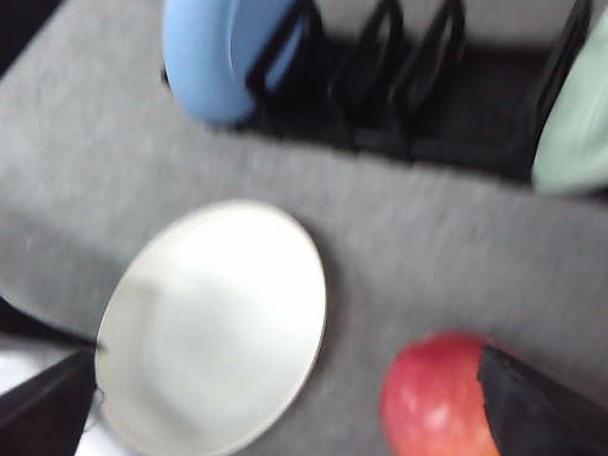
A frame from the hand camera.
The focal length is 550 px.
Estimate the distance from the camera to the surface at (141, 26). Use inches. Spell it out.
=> Twenty-eight inches
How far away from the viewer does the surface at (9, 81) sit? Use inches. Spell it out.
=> Thirty-two inches
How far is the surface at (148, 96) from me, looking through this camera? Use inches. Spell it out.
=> Twenty-five inches
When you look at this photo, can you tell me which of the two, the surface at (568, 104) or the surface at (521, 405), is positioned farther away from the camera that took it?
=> The surface at (568, 104)
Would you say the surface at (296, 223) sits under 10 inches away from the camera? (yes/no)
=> No
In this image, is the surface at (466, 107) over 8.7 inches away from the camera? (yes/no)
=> Yes
